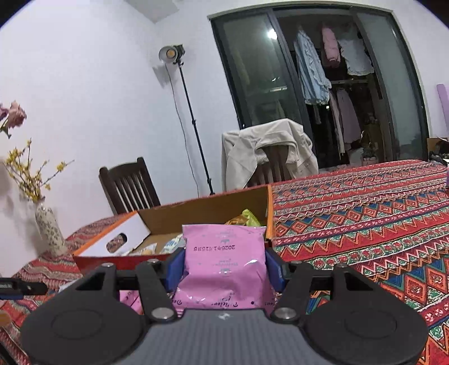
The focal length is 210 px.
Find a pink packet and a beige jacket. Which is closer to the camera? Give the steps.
Pink packet: pixel (225, 269), depth: about 11.1 cm
Beige jacket: pixel (242, 152), depth: about 119.3 cm
Comparison: 11.1 < 119.3
Closer to the camera: pink packet
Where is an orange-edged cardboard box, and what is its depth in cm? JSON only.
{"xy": [141, 228], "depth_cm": 47.9}
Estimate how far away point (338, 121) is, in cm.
261.6
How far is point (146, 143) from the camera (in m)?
1.349
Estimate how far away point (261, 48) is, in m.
1.687
